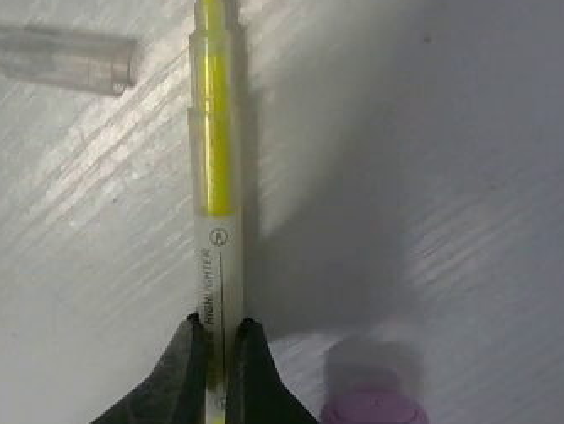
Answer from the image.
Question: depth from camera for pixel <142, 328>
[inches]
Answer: 6.0 inches

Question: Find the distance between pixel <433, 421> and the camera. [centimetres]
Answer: 15.2 centimetres

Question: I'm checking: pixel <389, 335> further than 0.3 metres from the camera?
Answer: no

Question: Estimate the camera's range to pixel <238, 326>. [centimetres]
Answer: 14.0 centimetres

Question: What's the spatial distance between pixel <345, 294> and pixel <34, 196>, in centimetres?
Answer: 7.1 centimetres

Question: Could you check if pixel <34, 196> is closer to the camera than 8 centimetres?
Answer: no

